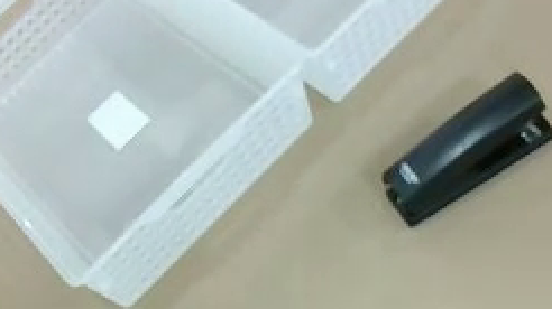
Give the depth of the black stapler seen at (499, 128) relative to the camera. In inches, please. I'd say 19.4 in.
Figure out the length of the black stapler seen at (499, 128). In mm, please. Roughly 114 mm.
